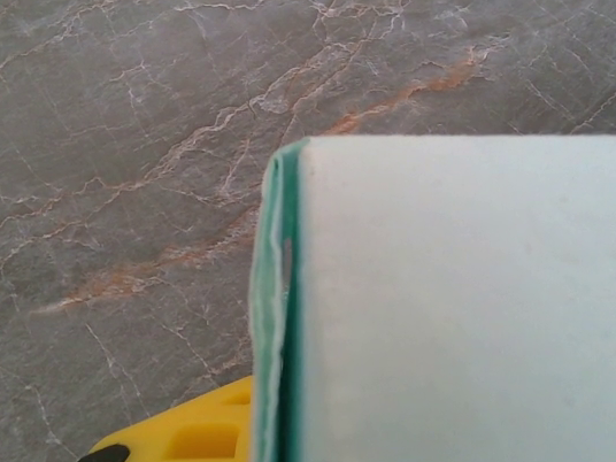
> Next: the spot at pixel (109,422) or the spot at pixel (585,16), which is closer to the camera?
The spot at pixel (109,422).
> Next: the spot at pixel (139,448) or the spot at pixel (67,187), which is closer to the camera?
The spot at pixel (139,448).
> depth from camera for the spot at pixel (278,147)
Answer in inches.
6.1 inches.
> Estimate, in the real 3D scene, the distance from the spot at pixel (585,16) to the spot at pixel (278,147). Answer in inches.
5.4 inches.
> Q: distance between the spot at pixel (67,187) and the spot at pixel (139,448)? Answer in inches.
4.3 inches.
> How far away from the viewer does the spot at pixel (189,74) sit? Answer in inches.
6.4 inches.
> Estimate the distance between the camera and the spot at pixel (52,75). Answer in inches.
6.2 inches.
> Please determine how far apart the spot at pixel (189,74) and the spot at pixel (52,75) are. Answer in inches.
2.0 inches.
